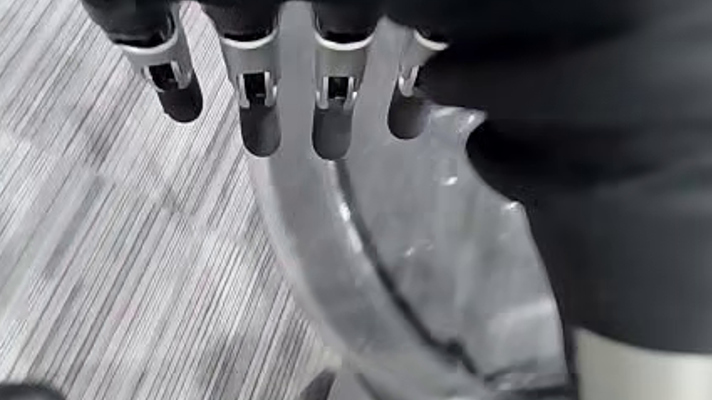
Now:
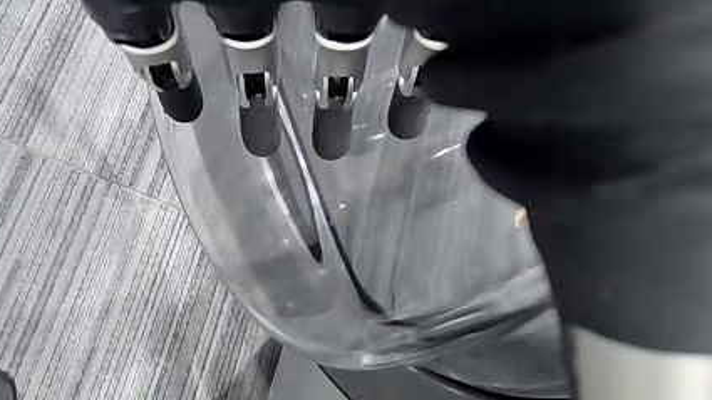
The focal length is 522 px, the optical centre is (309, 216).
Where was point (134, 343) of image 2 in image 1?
[184, 371]
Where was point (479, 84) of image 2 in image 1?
on the gripper
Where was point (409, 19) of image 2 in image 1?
on the gripper
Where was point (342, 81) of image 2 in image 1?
on the gripper
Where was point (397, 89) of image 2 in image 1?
on the gripper
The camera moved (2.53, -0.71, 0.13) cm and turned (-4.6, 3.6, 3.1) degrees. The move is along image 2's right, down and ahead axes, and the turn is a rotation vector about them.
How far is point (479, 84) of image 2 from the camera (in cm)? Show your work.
In image 1: it moves with the camera, so can't triangulate
Depth ≈ 6.3 cm
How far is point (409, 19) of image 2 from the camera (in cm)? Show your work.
In image 1: it moves with the camera, so can't triangulate
Depth ≈ 6.8 cm
